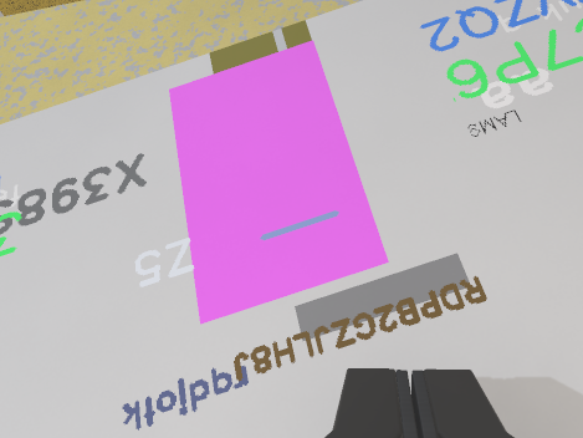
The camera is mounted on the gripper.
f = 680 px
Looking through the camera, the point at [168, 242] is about 18.1 centimeters away.
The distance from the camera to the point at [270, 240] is 17.3 centimeters.
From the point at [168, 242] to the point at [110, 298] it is 2.0 centimeters.
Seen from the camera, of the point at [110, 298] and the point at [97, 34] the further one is the point at [97, 34].
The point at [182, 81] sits 21.4 centimeters from the camera.
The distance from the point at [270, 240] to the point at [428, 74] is 6.5 centimeters.
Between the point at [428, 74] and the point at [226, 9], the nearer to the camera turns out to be the point at [428, 74].
